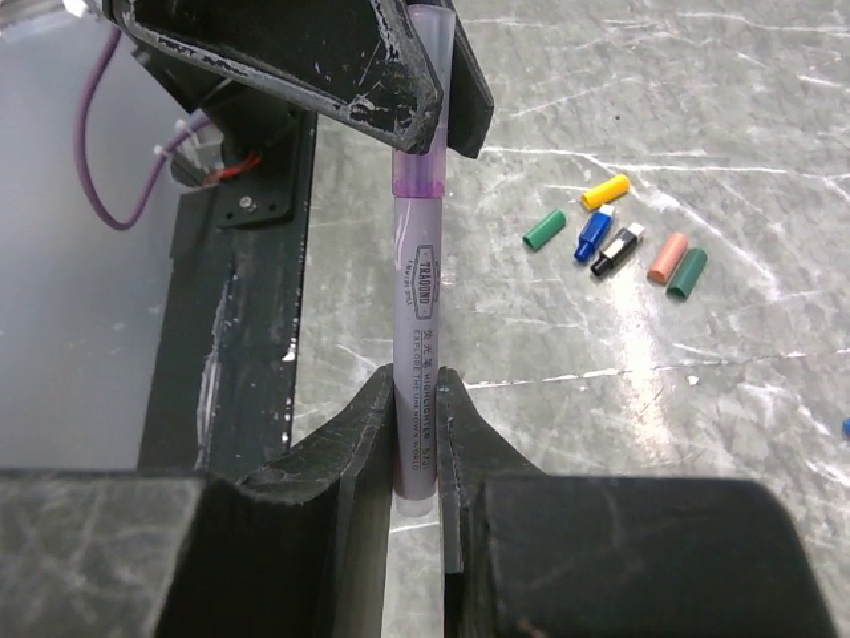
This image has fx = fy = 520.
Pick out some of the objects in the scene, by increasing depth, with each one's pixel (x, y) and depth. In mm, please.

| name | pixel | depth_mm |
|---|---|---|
| green marker cap | [693, 261] | 314 |
| orange marker cap | [660, 271] | 316 |
| blue marker cap | [593, 234] | 334 |
| yellow marker cap | [595, 197] | 349 |
| green marker cap | [555, 221] | 351 |

